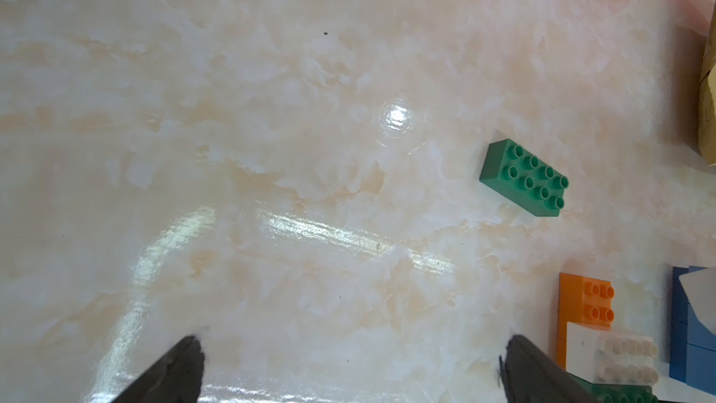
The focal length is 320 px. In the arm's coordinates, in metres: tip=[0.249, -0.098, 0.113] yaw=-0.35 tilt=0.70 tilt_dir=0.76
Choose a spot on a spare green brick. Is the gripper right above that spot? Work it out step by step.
Spare green brick: at (524, 179)
Where the gripper would land: (297, 286)
Gap right in the picture ≈ 0.161 m
Gap up in the picture ≈ 0.063 m
Picture right, in the arm's axes = (cos(yaw), sin(yaw)) = (cos(-0.35), sin(-0.35)) = (0.939, -0.343)
Picture up, in the arm's axes = (-sin(yaw), cos(yaw)) = (0.343, 0.939)
Move = gap right × picture right + gap up × picture up = 0.161 × (0.939, -0.343) + 0.063 × (0.343, 0.939) = (0.173, 0.004) m
Goal = tip + move = (0.249, -0.098) + (0.173, 0.004) = (0.422, -0.094) m
Distance to move = √(0.173² + 0.004²) = 0.173 m
Lined up (within 0.02 m)? 0.173 ≥ 0.02, so no
